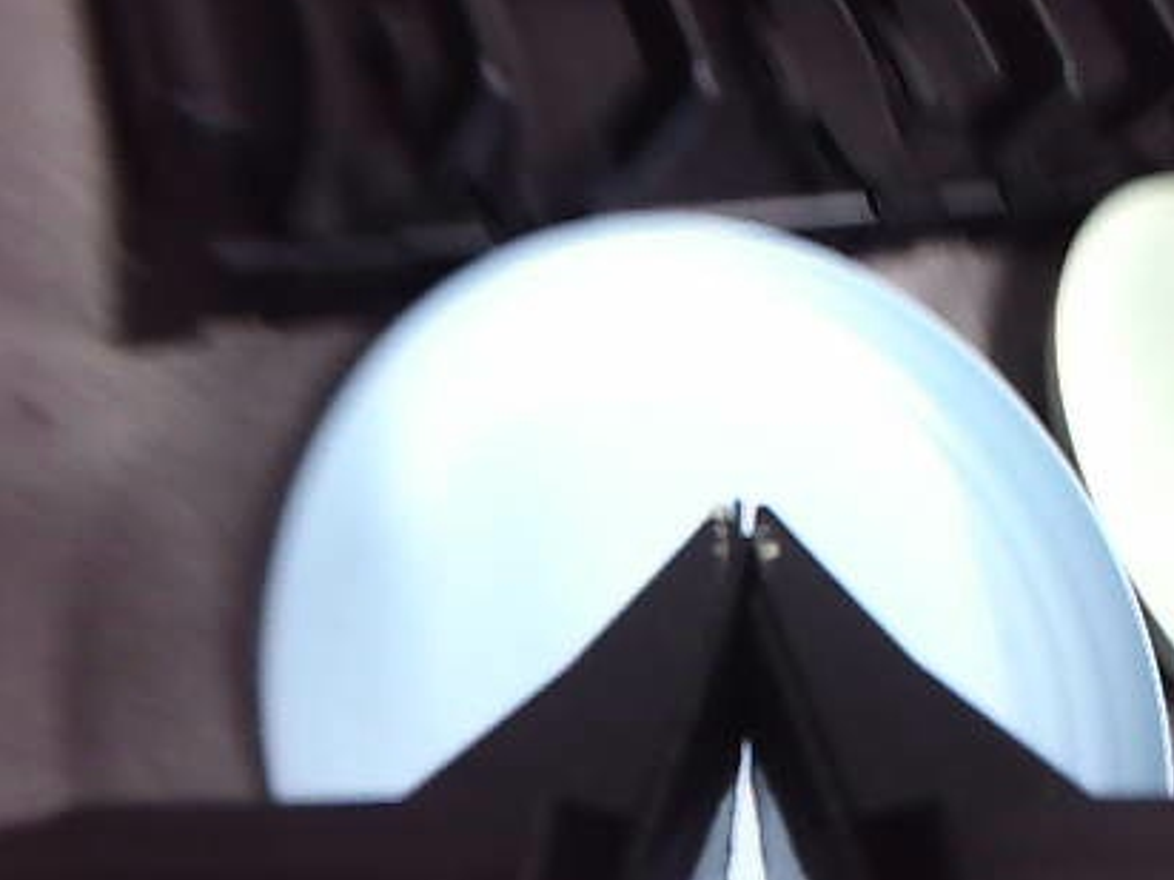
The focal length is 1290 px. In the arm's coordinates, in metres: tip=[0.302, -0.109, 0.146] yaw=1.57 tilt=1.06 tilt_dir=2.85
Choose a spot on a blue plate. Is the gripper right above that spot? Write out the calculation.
Blue plate: pixel (665, 488)
Spot straight below the gripper: (384, 859)
Gap right in the image ≈ 0.053 m
Gap up in the image ≈ 0.087 m
Image right, in the arm's axes = (cos(yaw), sin(yaw)) = (cos(1.57), sin(1.57)) = (0.001, 1.000)
Image up, in the arm's axes = (-sin(yaw), cos(yaw)) = (-1.000, 0.001)
Move = gap right × image right + gap up × image up = 0.053 × (0.001, 1.000) + 0.087 × (-1.000, 0.001) = (-0.087, 0.053) m
Goal = tip + move = (0.302, -0.109) + (-0.087, 0.053) = (0.215, -0.056) m
Distance to move = √((-0.087)² + 0.053²) = 0.102 m
Lined up (within 0.02 m)? 0.102 ≥ 0.02, so no
